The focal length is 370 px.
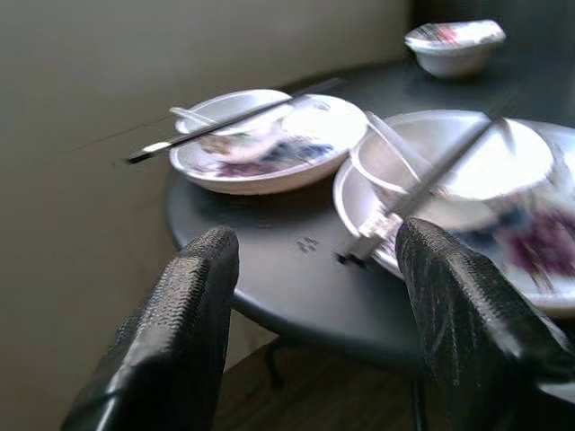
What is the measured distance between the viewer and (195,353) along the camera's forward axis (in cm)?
6.2

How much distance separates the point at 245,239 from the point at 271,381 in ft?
2.389

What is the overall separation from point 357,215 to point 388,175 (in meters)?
0.058

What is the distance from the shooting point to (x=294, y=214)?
13.13 inches

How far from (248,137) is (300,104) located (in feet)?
0.342

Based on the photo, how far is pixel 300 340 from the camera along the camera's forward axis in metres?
0.232

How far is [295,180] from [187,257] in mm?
263

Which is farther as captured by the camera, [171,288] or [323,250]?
[323,250]

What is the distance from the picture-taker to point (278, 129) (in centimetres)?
40.5

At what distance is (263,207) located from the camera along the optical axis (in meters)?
0.351

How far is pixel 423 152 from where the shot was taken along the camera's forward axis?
30.7 centimetres

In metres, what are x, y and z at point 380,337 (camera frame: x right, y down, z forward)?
(0.055, 0.073, 0.214)

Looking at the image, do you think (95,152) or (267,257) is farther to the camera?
(95,152)

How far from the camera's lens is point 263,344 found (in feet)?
3.280

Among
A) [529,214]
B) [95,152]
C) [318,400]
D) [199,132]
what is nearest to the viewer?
[529,214]

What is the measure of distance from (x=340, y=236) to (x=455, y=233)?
8.7cm

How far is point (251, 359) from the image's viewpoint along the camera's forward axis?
979 mm

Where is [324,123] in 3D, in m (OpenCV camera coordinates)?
(0.046, -0.110, 0.444)

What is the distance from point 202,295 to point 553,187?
0.989ft

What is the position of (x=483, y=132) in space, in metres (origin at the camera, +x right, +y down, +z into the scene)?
(0.143, -0.059, 0.262)

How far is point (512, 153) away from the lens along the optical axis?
11.06 inches

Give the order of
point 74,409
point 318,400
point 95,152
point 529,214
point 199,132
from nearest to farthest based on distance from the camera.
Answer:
point 74,409
point 529,214
point 199,132
point 95,152
point 318,400

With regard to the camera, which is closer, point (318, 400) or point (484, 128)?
point (484, 128)
